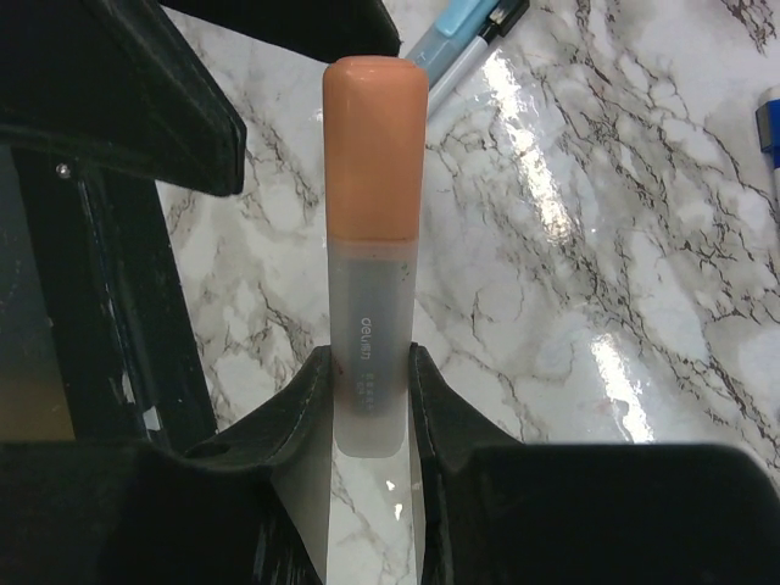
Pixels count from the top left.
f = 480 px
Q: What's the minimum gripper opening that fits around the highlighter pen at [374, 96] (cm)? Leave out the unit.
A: 2.2
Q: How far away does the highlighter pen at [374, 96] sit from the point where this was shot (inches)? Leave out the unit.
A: 4.0
